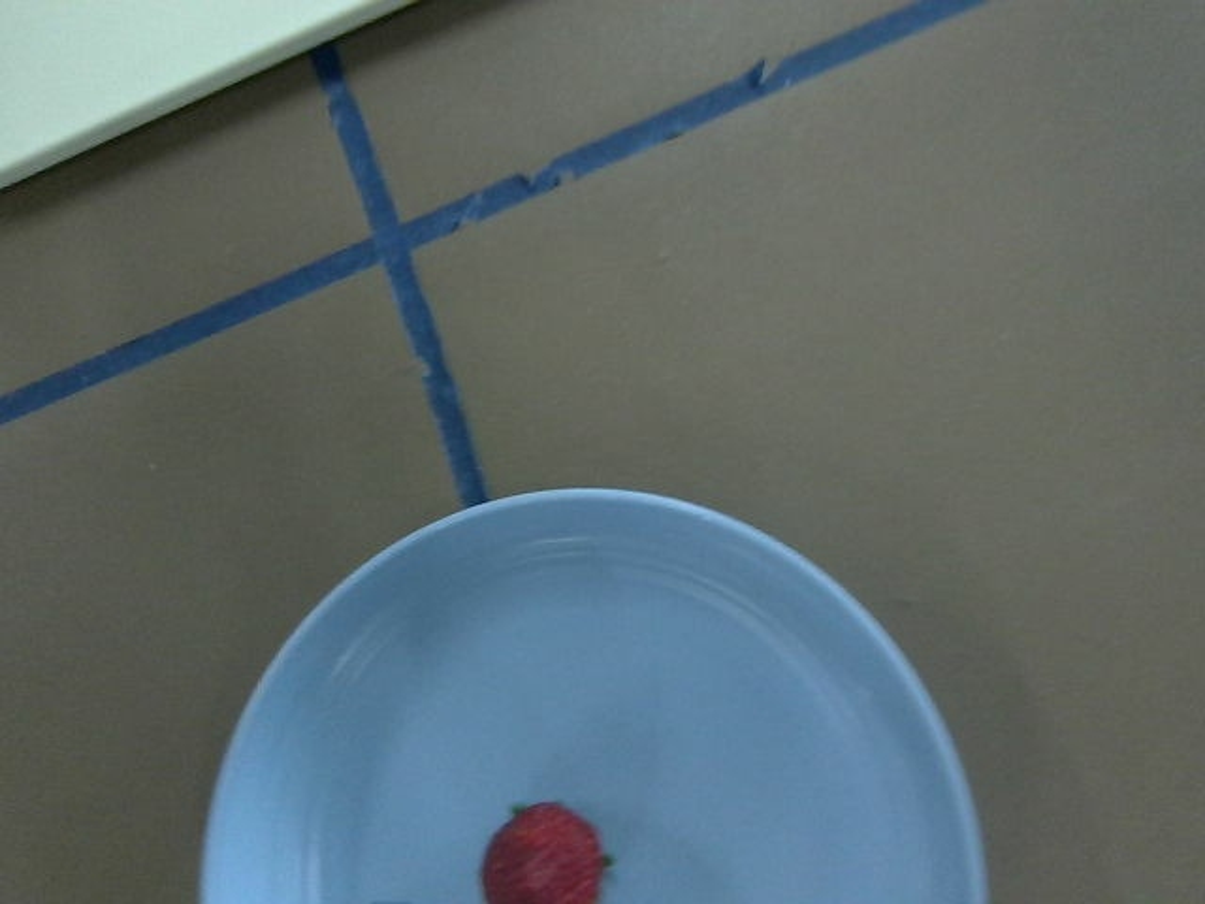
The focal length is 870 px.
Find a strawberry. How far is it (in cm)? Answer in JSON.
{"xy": [546, 857], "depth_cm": 23.8}
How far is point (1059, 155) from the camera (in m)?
0.260
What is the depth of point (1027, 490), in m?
0.246
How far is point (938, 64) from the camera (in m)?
0.270
